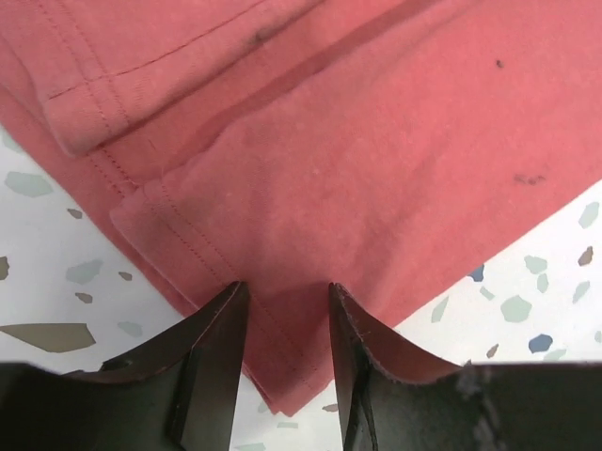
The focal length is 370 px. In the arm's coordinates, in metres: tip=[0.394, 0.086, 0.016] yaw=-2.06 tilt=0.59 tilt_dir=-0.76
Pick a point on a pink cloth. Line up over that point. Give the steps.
Pink cloth: pixel (371, 147)
Where the gripper would land: (285, 285)
Offset right in the picture ≈ 0.034 m
Offset up in the picture ≈ 0.055 m
Picture right, in the arm's axes = (cos(yaw), sin(yaw)) = (cos(-2.06), sin(-2.06)) = (-0.470, -0.883)
Picture up, in the arm's axes = (-sin(yaw), cos(yaw)) = (0.883, -0.470)
Move = offset right · picture right + offset up · picture up = 0.034 · (-0.470, -0.883) + 0.055 · (0.883, -0.470) = (0.033, -0.056) m
New position = tip + move = (0.394, 0.086) + (0.033, -0.056) = (0.427, 0.030) m
Length of the move = √(0.033² + (-0.056)²) = 0.065 m
Lined up before moving (within 0.02 m)? 0.065 ≥ 0.02, so no
